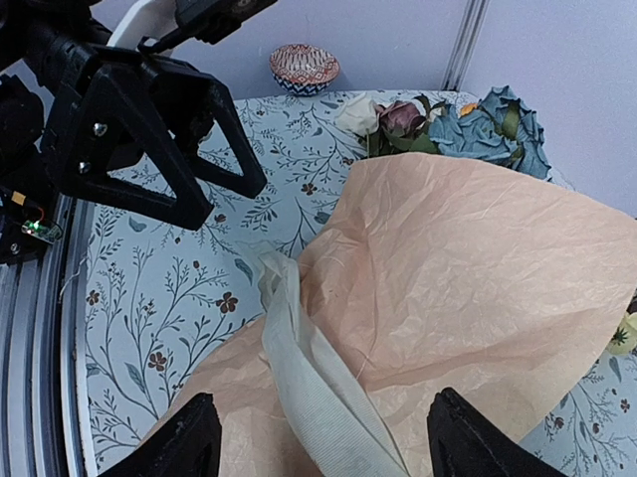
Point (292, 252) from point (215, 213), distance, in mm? 93mm
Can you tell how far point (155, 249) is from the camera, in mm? 300mm
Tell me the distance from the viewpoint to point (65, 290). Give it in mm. 259mm
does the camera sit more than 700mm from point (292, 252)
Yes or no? no
